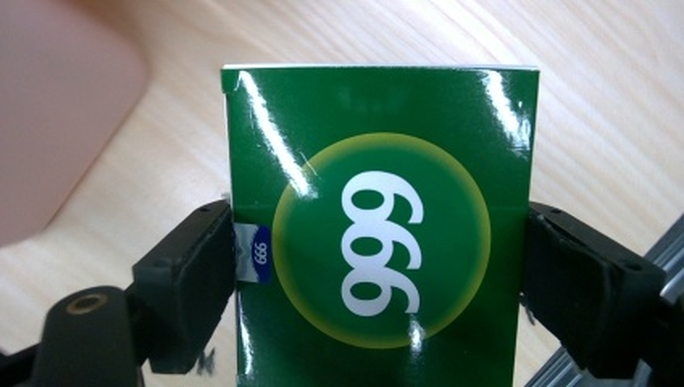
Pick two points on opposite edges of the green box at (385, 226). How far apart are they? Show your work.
True size ≈ 6.3 cm
Endpoints: (265, 226), (523, 226)
Size in the image = 523 - 265 = 258 px
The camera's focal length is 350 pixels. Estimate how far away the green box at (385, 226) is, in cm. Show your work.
Distance from the camera = focal length * true size / size in the image = 350 * 6.3 / 258 = 8.5 cm
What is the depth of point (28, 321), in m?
0.24
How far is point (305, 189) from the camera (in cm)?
8.6
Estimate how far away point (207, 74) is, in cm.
22.0
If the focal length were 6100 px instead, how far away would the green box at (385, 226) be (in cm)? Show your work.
Distance from the camera = focal length * true size / size in the image = 6100 * 6.3 / 258 = 149.0 cm
